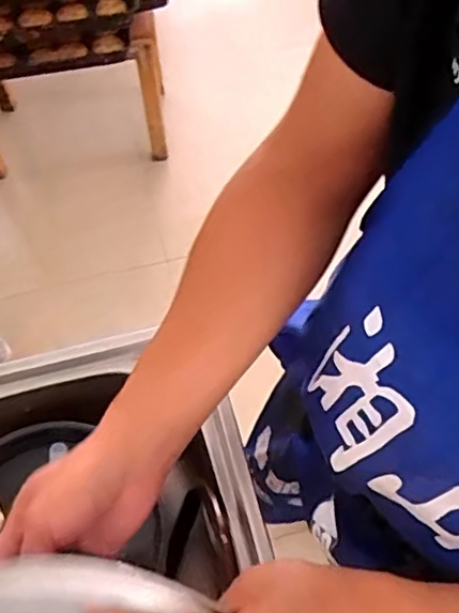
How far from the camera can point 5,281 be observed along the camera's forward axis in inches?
61.28

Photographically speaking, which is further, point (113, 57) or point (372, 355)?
point (113, 57)

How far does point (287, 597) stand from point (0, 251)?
140.1 cm

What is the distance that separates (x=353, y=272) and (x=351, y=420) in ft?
0.332

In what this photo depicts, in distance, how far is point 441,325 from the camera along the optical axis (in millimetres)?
345

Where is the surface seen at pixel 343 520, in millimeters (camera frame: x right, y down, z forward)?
(91, 169, 480)

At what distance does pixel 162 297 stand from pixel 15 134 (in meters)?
0.807

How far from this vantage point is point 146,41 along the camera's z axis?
1465 mm

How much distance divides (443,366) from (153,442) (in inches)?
7.99

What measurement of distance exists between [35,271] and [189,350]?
126.2cm

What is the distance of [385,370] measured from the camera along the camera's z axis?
385 millimetres

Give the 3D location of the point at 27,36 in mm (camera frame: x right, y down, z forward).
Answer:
(-446, -595, 1321)

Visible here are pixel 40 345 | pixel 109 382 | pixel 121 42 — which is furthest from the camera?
pixel 40 345

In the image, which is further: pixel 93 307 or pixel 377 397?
pixel 93 307

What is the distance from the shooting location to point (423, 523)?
394 millimetres

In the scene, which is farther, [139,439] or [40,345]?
[40,345]

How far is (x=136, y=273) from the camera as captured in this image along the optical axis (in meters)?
1.680

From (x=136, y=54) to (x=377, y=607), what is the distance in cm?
141.6

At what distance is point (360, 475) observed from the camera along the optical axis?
403 millimetres

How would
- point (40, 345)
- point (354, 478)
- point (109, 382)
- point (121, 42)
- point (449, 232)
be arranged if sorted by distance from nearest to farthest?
1. point (449, 232)
2. point (354, 478)
3. point (109, 382)
4. point (121, 42)
5. point (40, 345)

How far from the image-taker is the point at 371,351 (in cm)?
39.1

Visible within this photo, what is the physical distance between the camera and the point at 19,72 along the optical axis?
4.675 ft

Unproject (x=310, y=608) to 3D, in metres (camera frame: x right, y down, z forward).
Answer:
(0.048, 0.178, 0.357)
